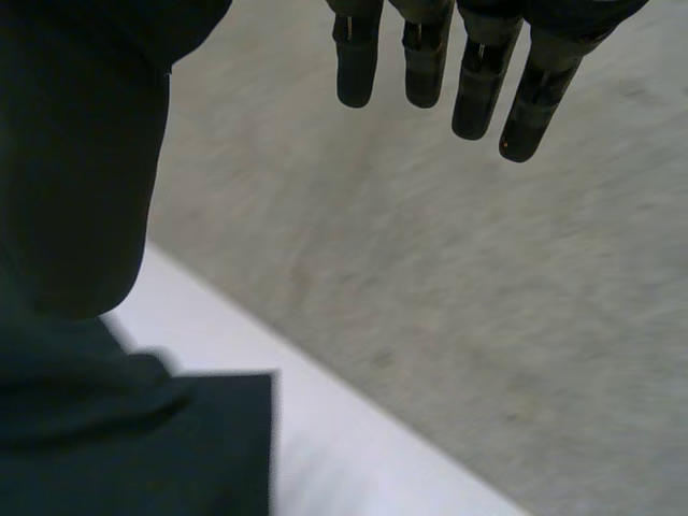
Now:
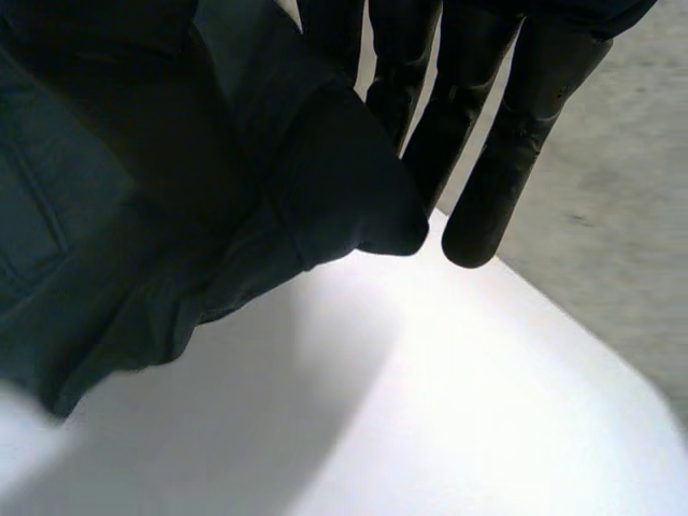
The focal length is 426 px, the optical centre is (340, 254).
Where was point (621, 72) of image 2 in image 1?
[518, 294]
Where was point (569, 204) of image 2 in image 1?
[502, 405]
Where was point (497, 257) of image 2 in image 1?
[448, 460]
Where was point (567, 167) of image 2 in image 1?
[493, 372]
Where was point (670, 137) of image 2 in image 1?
[570, 344]
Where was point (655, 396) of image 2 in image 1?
out of view
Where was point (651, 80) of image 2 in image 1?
[543, 300]
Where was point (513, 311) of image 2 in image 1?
out of view
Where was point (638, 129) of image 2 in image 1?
[543, 339]
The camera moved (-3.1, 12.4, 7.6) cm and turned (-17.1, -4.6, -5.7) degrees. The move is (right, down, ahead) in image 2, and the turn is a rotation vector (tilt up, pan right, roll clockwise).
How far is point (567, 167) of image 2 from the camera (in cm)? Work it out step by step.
Match in image 1: (493, 372)
Lens distortion: small
With the camera's turn undone = (493, 372) rotated by (17.1, 4.6, 5.7) degrees = (519, 260)
Parallax in y = 260 - 167 = 93 px
Pixels from centre = 260 - 254 = 6 px
Depth = (focal length * move down - pixels from centre * move ahead) / parallax = (426 * 12.4 - 6 * 7.6) / 93 = (5282.4 - 45.6) / 93 = 5236.8 / 93 = 56.3 cm
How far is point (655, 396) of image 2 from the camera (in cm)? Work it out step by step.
Match in image 1: out of view, so can't triangulate
Depth: about 55.9 cm
